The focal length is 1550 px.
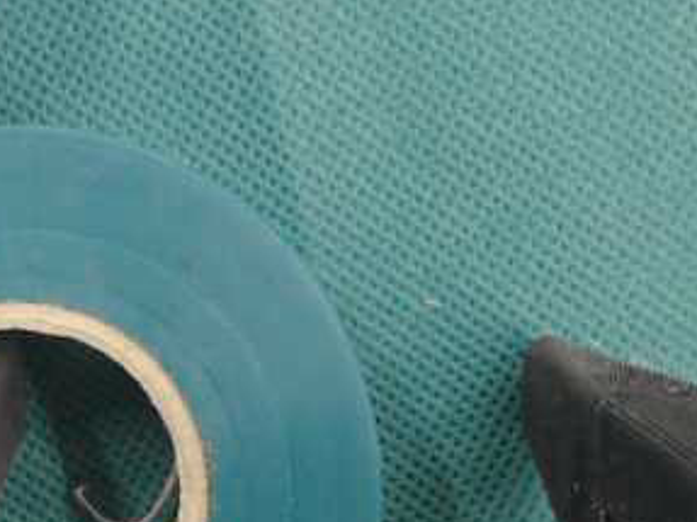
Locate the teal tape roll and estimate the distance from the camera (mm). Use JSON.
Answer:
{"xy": [27, 479], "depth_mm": 159}

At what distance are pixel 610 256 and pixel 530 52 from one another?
0.02 metres

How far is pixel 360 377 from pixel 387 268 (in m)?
0.02

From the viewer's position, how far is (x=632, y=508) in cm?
12.9

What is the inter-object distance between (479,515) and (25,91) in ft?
0.21

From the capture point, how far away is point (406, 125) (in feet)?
0.53

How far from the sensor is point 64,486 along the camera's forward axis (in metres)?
0.16

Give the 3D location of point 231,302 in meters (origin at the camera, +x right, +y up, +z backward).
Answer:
(-0.011, -0.004, -0.143)

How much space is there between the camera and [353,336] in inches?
6.36

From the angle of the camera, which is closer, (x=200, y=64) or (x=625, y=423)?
(x=625, y=423)

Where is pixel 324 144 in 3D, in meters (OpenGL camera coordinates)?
(-0.003, 0.012, -0.160)

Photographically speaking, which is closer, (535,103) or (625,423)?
(625,423)

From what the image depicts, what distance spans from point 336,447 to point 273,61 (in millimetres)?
41

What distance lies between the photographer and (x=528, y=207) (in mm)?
162

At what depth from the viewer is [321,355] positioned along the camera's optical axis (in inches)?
5.69

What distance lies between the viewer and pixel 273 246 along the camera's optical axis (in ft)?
0.47

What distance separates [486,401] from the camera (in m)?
0.16
